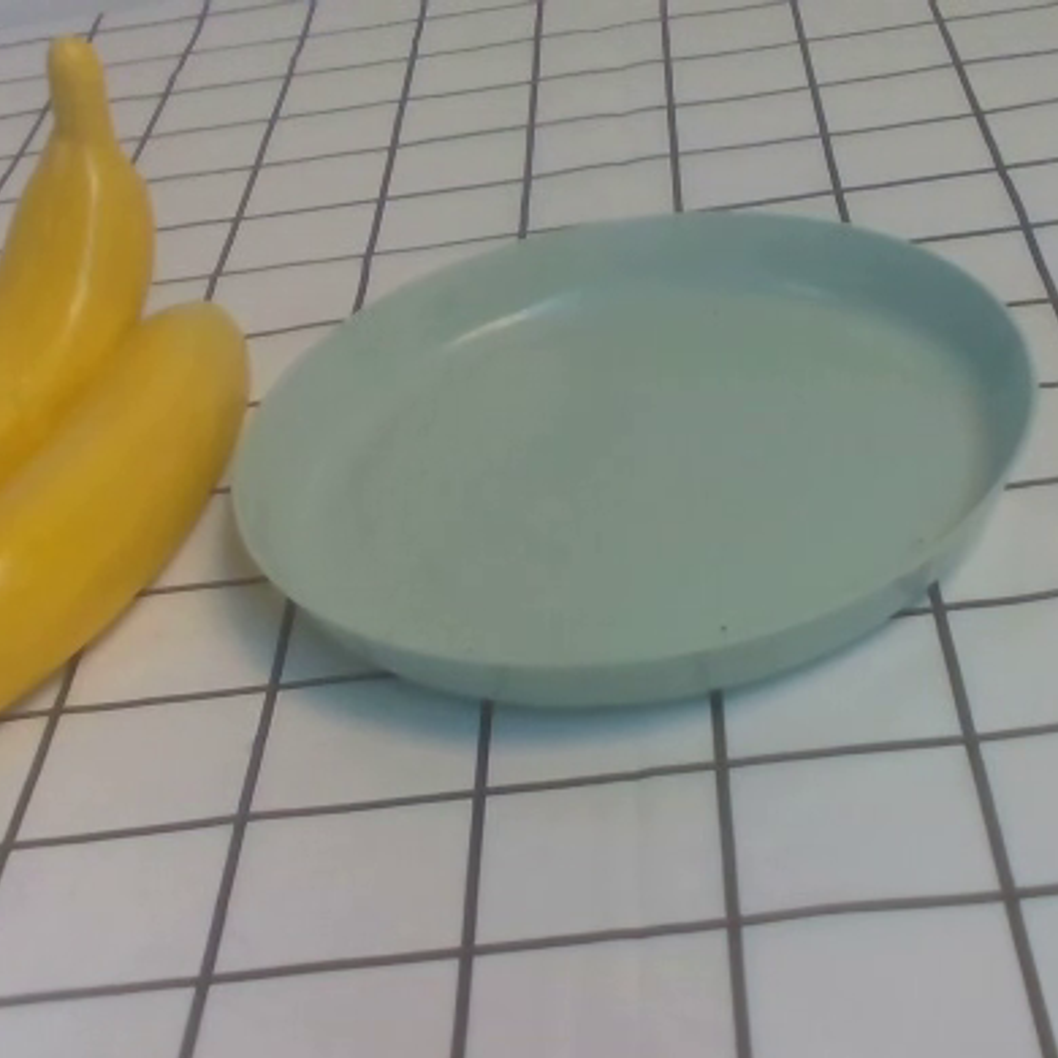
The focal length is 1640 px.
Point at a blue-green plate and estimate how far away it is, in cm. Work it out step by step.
Position in the image: (633, 462)
Opposite edges: (233, 507), (1031, 418)
Span in pixels = √((1031 − 233)² + (507 − 418)²) = 803 px
Real span ≈ 18.5 cm
Depth = focal length × real span / span in pixels = 1640 × 18.5 / 803 = 37.8 cm
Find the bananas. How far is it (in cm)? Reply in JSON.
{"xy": [36, 543], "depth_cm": 35.3}
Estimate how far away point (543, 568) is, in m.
0.373
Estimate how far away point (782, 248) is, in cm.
45.2
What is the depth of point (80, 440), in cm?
37.9
